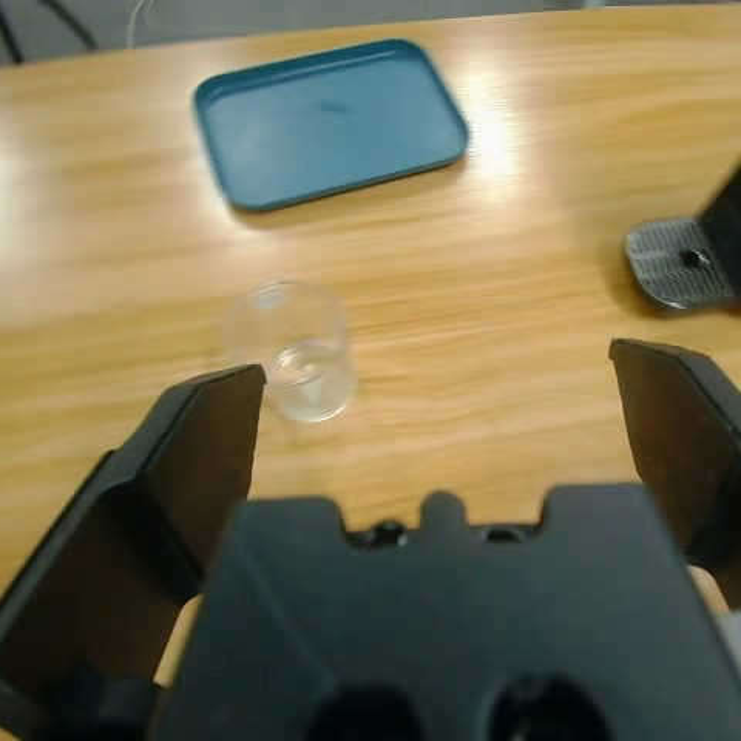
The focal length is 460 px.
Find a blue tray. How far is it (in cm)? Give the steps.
Position in the image: (343, 119)
Opposite edges: (209, 151), (447, 91)
Size in pixels = √((447 - 209)² + (151 - 91)²) = 245 px
Real size ≈ 23.8 cm
Distance = focal length × real size / size in pixels = 460 × 23.8 / 245 = 44.7 cm
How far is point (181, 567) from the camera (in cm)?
8.5
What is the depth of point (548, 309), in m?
0.387
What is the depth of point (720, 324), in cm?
38.9
